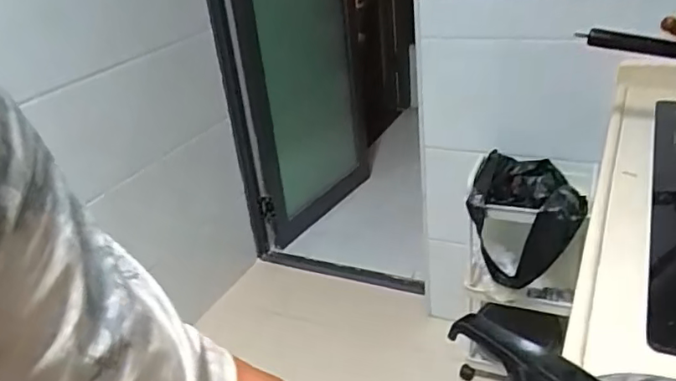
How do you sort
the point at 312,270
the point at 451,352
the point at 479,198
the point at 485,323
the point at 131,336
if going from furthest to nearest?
the point at 312,270
the point at 451,352
the point at 479,198
the point at 485,323
the point at 131,336

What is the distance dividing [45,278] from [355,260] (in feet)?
6.458

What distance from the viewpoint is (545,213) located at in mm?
1295

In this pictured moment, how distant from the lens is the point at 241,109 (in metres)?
2.038

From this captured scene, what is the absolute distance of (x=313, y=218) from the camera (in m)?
2.366

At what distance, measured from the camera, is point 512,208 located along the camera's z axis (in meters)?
1.328

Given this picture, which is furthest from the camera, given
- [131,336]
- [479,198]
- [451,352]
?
[451,352]

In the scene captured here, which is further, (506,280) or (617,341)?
(506,280)

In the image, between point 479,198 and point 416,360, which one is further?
point 416,360

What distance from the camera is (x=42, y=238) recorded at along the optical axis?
0.225 metres

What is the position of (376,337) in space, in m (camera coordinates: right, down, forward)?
(0.124, 0.476, 1.851)

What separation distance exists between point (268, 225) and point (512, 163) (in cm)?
114.6

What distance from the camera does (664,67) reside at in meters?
1.242

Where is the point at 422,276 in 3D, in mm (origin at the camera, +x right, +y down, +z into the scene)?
(294, 300, 1992)

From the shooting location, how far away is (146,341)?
256mm

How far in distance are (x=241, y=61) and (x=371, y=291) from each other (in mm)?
892

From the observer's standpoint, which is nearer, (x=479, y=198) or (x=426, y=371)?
(x=479, y=198)

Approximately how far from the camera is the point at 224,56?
1.907 metres

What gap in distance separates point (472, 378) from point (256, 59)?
3.894 feet

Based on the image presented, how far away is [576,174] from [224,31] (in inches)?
45.44

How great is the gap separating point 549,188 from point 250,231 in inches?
48.05

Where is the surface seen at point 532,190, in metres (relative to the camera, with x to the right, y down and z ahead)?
(0.473, 0.000, 1.398)

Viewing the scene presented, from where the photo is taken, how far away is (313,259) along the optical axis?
89.65 inches
